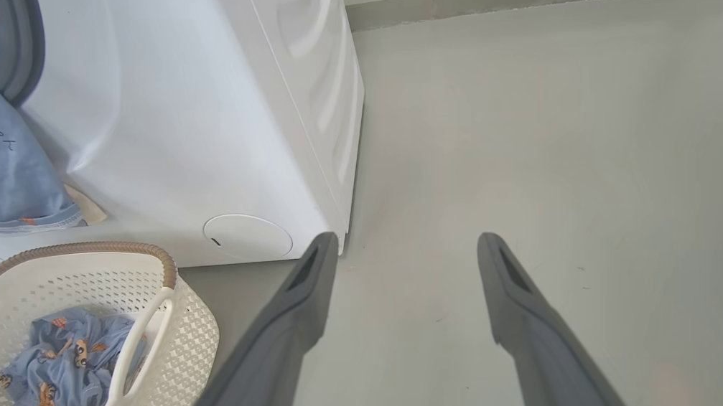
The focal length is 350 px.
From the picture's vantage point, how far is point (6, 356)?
0.436 m

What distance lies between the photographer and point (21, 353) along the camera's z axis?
425 mm

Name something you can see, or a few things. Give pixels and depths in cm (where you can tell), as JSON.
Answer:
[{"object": "grey-blue rubber ring", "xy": [19, 21]}, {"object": "basket", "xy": [188, 331], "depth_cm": 38.4}]

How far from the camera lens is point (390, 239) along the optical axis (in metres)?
0.490

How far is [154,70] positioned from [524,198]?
0.448m

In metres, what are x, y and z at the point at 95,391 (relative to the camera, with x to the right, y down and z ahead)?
(-0.286, 0.203, 0.405)

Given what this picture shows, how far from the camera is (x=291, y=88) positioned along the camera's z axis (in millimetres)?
332

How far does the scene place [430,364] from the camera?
1.239ft

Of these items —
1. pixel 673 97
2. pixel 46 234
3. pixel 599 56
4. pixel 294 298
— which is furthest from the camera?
pixel 599 56

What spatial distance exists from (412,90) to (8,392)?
73.2 centimetres

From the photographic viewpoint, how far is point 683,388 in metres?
0.304

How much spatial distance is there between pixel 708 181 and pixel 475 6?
68.3 cm

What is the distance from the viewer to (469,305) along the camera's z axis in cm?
40.7

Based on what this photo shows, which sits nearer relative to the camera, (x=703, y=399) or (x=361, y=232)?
(x=703, y=399)

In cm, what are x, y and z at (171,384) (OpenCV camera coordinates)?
(-18.0, 17.3, 35.8)

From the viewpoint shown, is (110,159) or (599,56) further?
(599,56)

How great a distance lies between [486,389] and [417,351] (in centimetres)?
7.8

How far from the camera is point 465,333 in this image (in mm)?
388
